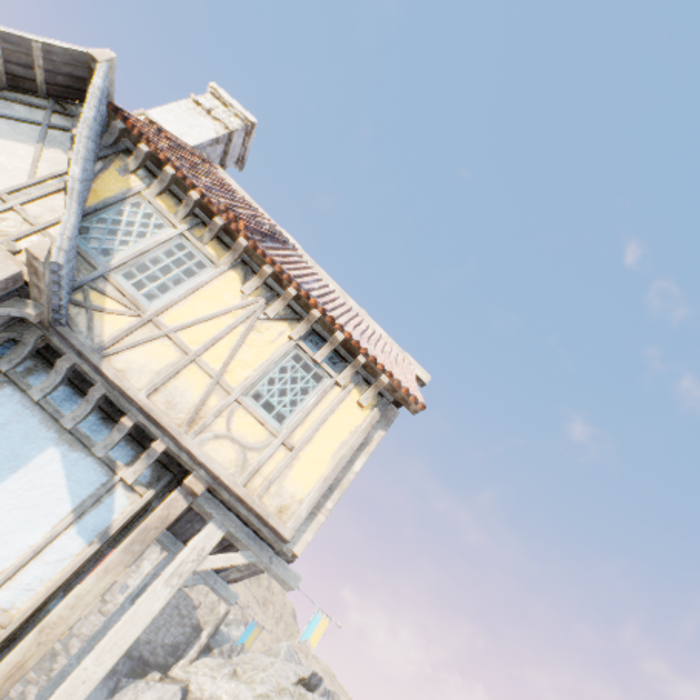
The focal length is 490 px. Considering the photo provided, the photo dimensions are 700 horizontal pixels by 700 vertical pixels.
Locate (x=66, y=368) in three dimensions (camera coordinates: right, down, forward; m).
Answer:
(-3.45, 0.24, 6.22)

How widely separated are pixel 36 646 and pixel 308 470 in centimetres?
347

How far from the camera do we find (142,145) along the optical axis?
25.7 ft

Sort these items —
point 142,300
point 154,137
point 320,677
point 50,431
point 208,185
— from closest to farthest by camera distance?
point 50,431, point 142,300, point 154,137, point 208,185, point 320,677

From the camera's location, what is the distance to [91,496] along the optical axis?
6.13 m

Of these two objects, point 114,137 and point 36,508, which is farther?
point 114,137

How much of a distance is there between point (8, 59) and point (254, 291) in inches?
175

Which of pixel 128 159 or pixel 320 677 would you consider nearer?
pixel 128 159

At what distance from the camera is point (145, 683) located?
35516mm

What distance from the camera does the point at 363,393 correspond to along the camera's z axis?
8.07 m

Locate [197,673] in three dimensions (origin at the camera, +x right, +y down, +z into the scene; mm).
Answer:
(-11614, 24870, 37730)

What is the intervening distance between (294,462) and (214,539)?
1.41 m

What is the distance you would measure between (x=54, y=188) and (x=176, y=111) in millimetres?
5807

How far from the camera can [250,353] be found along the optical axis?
7437 millimetres

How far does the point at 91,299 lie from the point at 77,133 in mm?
2090

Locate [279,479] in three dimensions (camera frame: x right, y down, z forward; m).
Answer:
(-0.95, 1.78, 6.72)

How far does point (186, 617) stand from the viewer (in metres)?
39.9

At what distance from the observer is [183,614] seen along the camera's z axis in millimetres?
39878

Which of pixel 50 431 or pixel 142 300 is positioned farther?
pixel 142 300

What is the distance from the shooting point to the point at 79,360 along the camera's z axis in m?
6.35

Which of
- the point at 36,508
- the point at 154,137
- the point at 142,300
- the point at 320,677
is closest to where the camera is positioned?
the point at 36,508

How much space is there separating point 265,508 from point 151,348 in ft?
8.57

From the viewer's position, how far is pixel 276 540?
6.43 m
